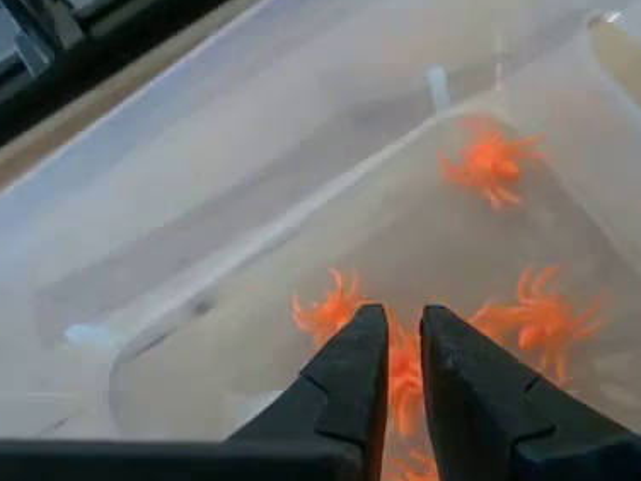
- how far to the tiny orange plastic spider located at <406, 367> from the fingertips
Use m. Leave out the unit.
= 0.068
